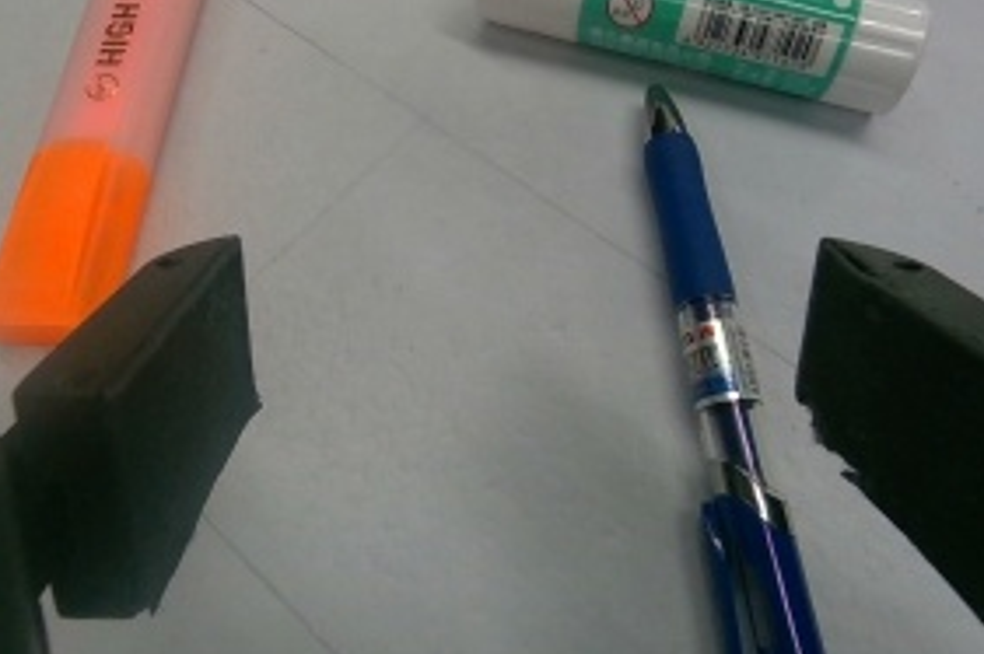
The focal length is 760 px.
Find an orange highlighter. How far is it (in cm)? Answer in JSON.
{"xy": [99, 120], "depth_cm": 16.4}
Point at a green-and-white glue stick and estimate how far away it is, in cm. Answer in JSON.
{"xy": [702, 12], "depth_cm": 16.4}
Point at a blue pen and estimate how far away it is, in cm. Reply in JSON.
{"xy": [712, 347], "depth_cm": 13.9}
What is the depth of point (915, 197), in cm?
16.4
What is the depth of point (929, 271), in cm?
8.6
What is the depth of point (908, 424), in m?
0.079
